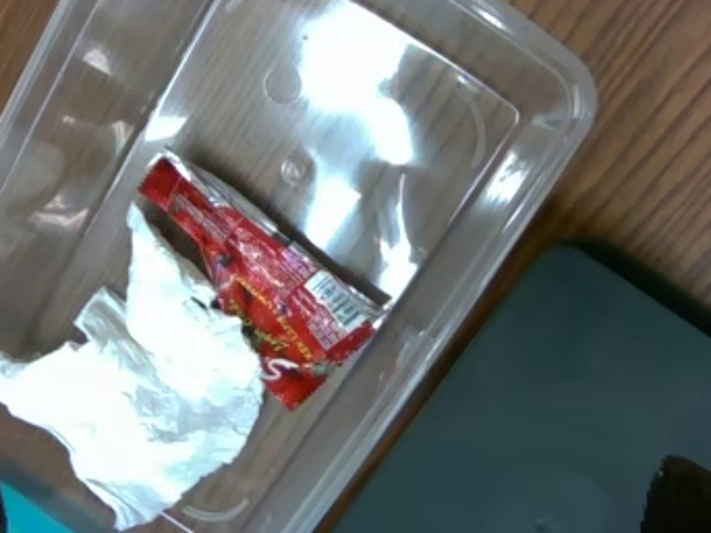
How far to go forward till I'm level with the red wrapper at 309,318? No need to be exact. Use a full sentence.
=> The fingertips would come level with the red wrapper at 309,318 after a forward move of 0.20 metres.
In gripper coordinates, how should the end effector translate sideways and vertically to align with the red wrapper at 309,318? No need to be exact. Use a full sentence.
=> To line the gripper up with the red wrapper at 309,318 in its own frame, it should move 0.01 metres to the left and 0.09 metres down.
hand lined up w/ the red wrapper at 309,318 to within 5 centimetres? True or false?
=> false
